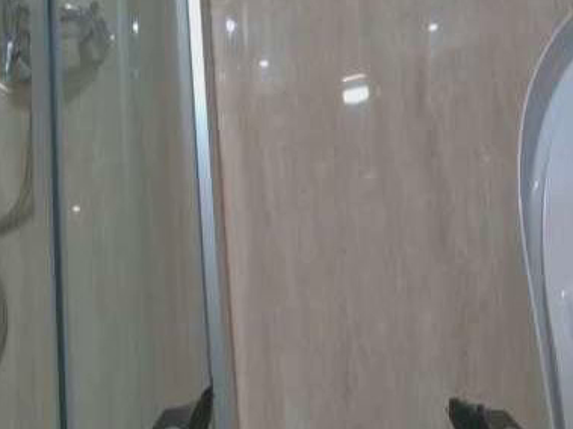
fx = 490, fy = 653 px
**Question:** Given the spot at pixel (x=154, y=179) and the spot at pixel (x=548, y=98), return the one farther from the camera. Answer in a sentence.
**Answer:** When the spot at pixel (x=154, y=179) and the spot at pixel (x=548, y=98) are compared by camera distance, the farther is the spot at pixel (x=154, y=179).

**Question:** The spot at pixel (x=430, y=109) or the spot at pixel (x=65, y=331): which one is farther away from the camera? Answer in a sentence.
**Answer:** Of the spot at pixel (x=430, y=109) and the spot at pixel (x=65, y=331), the one sitting further away is the spot at pixel (x=430, y=109).

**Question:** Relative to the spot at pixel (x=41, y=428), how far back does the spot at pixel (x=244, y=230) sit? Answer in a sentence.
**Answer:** The spot at pixel (x=244, y=230) sits deeper in the scene than the spot at pixel (x=41, y=428), by 445 millimeters.

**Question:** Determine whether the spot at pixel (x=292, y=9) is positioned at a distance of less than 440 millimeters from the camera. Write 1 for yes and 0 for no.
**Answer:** 0

